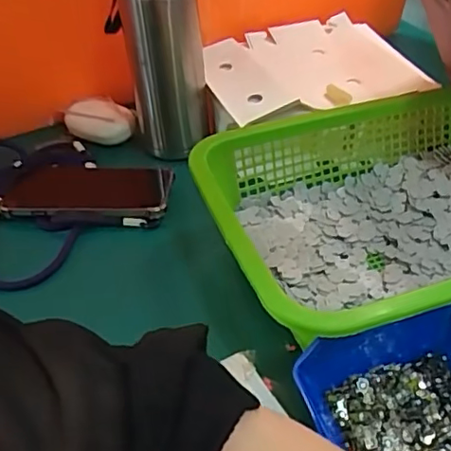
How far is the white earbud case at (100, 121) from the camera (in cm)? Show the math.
Edges: (64, 111), (135, 131)
Actual size ≈ 8.9 cm
Size in the image = sqrt((135 - 64)^2 + (131 - 111)^2) = 74 px
Focal length ≈ 580 px
Depth = focal length * actual size / size in the image = 580 * 8.9 / 74 = 69.8 cm
